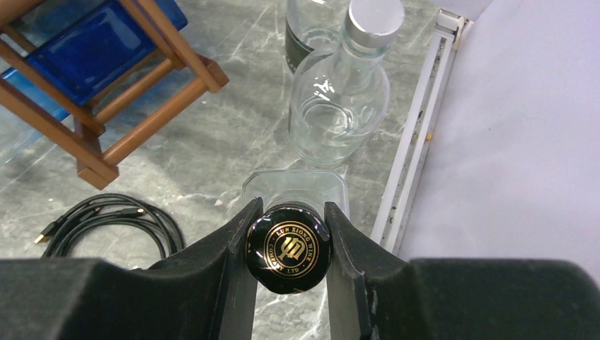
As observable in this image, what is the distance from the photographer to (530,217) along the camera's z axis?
0.222m

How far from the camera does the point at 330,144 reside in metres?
0.309

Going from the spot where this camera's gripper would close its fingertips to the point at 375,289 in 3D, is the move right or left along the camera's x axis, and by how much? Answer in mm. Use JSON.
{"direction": "right", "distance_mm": 16}

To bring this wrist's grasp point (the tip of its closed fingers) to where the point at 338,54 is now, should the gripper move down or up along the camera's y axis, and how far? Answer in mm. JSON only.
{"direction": "up", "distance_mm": 98}

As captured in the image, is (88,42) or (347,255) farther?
(88,42)

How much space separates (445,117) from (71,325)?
1.535 feet

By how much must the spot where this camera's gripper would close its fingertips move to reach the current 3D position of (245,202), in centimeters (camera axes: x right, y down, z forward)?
(-6.7, 2.3, 22.7)

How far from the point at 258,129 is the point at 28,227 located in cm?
29.8

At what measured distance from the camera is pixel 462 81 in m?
0.422

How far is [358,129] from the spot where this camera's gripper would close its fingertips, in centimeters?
14.8

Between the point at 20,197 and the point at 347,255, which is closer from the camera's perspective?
the point at 347,255

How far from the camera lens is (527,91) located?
0.906 ft

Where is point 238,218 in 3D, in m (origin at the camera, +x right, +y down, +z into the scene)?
(-0.025, 0.019, 0.115)

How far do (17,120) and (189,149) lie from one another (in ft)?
0.549

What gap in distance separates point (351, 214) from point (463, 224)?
13.4 cm

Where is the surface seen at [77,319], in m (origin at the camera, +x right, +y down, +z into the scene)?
(-0.025, 0.017, 0.034)

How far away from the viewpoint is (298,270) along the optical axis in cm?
10.0

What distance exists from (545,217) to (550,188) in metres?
0.021

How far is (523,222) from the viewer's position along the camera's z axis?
8.98 inches

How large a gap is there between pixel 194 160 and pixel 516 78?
14.58 inches

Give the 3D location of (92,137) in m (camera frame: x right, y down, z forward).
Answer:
(-0.197, -0.028, 0.281)

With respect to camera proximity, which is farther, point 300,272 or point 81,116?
point 81,116

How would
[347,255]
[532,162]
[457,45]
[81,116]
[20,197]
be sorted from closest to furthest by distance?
[347,255]
[532,162]
[81,116]
[20,197]
[457,45]

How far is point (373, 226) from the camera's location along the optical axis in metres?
0.395

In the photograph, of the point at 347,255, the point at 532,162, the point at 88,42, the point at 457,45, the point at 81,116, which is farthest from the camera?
the point at 457,45

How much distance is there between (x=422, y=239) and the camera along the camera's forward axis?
374mm

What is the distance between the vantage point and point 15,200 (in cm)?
36.7
